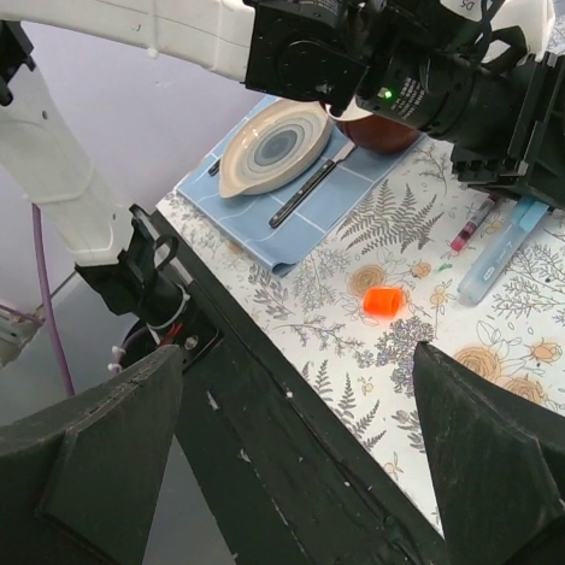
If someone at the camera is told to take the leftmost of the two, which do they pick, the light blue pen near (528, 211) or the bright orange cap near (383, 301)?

the bright orange cap

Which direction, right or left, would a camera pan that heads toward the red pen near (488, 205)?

right

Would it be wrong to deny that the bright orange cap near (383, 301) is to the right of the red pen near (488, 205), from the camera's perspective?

no

